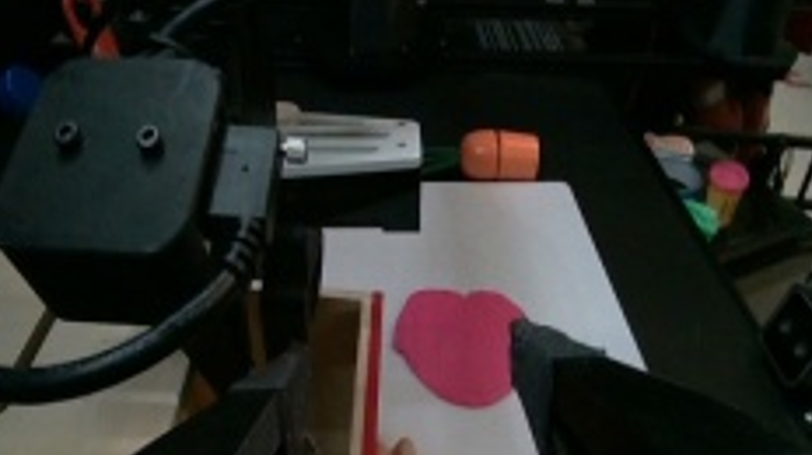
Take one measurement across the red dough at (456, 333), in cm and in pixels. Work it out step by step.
Physical size ≈ 8.2 cm
Endpoints: (445, 398), (463, 295)
Apparent size = √((463 − 445)² + (398 − 295)²) = 105 px
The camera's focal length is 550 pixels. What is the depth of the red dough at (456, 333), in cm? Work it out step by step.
Distance from the camera = focal length × physical size / apparent size = 550 × 8.2 / 105 = 43.0 cm
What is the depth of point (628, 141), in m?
0.647
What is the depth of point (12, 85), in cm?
29.8
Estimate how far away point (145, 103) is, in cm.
15.7
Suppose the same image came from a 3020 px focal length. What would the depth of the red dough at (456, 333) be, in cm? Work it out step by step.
Distance from the camera = focal length × physical size / apparent size = 3020 × 8.2 / 105 = 235.8 cm
